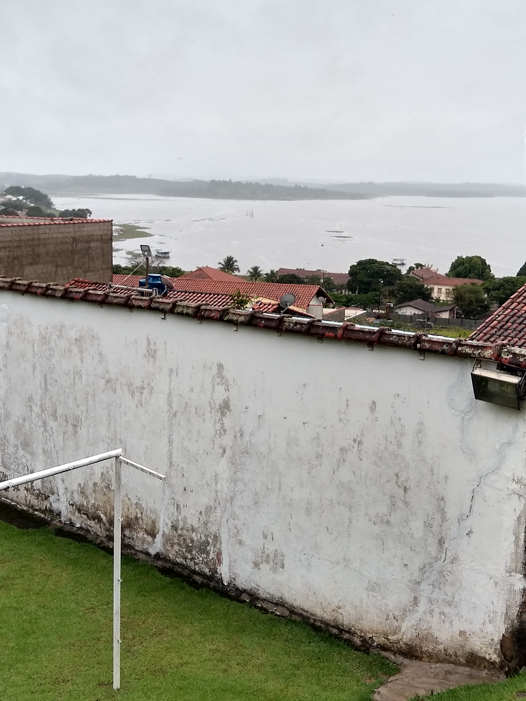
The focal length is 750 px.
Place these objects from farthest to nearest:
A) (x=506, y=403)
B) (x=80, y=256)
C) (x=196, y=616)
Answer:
(x=80, y=256) > (x=196, y=616) > (x=506, y=403)

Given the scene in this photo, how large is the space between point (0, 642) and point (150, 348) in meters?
2.85

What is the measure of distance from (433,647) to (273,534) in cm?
159

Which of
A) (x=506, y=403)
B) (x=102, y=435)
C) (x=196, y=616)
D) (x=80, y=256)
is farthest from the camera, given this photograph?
(x=80, y=256)

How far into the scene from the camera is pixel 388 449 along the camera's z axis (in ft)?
19.2

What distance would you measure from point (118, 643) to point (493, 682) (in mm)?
2651

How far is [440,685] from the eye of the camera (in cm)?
546

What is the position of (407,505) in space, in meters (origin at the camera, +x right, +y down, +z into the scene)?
(1.11, 1.19, 5.81)

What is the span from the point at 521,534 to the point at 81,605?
382cm

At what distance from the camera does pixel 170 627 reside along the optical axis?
6.38 metres

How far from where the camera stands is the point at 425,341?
556 cm

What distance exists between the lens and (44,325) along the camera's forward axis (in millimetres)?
8278

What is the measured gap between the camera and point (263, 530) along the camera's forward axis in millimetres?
6662

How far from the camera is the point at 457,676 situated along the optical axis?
556 cm

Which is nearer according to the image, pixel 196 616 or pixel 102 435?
pixel 196 616

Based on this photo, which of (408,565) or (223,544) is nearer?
(408,565)

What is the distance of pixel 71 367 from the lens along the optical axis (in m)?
8.07

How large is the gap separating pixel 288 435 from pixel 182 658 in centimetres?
194

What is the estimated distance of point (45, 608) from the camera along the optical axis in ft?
21.8

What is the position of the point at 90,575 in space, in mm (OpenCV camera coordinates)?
(-1654, 2157, 7250)

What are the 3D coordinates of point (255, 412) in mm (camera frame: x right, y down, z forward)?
(-68, 545, 6587)

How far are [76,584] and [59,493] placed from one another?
155 centimetres

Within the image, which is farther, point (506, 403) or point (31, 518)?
point (31, 518)
